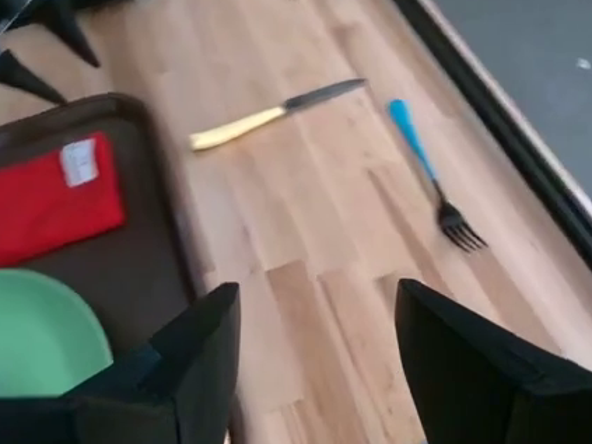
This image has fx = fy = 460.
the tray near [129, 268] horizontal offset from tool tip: 6.0 in to the left
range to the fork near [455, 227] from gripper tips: 14.3 in
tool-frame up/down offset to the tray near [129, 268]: 5.6 in down
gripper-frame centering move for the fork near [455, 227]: 6.3 in to the right / 4.0 in down
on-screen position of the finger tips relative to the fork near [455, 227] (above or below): below
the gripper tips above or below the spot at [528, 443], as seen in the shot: above
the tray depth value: 17.5 in
